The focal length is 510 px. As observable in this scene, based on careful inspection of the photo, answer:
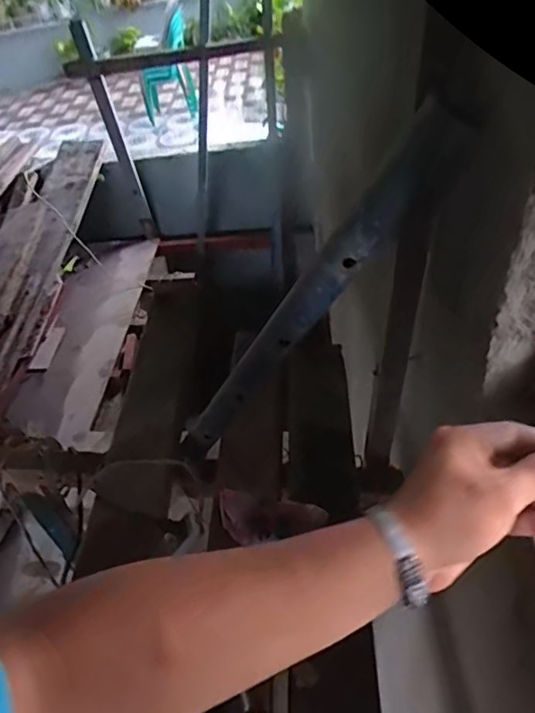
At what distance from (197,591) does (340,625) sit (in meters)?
0.085

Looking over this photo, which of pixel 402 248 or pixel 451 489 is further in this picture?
pixel 402 248

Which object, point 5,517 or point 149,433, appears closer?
point 149,433

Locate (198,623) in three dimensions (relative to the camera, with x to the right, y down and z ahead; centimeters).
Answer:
(-3.5, 13.4, 25.6)

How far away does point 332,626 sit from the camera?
0.932 ft

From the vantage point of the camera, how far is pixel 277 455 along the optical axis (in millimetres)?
843

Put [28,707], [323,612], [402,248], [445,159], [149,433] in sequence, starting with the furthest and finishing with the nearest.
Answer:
[149,433]
[402,248]
[445,159]
[323,612]
[28,707]

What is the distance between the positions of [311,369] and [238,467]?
20.2 cm

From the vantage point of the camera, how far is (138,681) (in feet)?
0.811

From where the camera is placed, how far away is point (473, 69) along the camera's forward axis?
384mm

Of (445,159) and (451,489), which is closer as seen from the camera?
(451,489)

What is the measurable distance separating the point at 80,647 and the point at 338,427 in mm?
624

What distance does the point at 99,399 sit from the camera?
9.241 ft

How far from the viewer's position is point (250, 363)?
0.701 meters

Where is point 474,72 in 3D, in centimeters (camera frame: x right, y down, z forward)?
(15.6, -21.4, 38.6)

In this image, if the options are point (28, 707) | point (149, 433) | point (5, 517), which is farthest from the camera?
point (5, 517)

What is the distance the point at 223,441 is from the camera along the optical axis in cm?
84.7

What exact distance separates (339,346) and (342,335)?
19 millimetres

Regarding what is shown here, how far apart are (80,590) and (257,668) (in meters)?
0.103

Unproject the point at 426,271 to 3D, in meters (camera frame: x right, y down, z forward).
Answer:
(0.173, -0.092, 0.557)

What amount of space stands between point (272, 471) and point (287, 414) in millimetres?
96

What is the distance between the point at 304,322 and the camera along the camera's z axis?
1.919 feet

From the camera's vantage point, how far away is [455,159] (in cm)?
44.6
